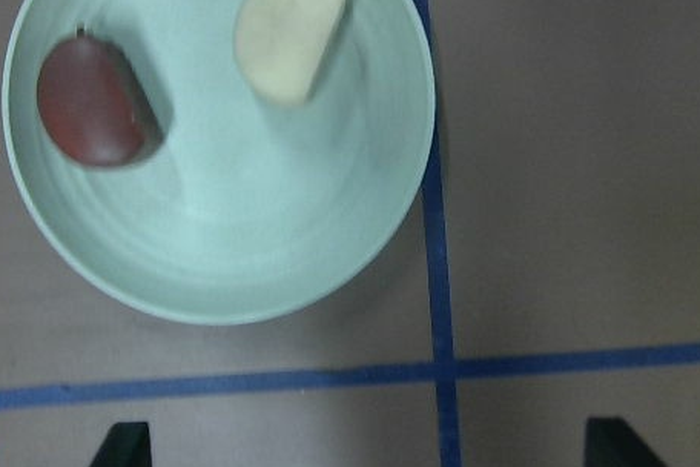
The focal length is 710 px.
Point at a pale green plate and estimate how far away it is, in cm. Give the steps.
Location: (261, 205)
Opposite edges: (2, 101), (433, 101)
Size in pixels = 433 − 2 = 431 px
Real size ≈ 19.9 cm
Depth = focal length × real size / size in pixels = 710 × 19.9 / 431 = 32.8 cm
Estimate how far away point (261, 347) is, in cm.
35.5
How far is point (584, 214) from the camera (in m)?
0.34
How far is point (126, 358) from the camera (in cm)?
35.9
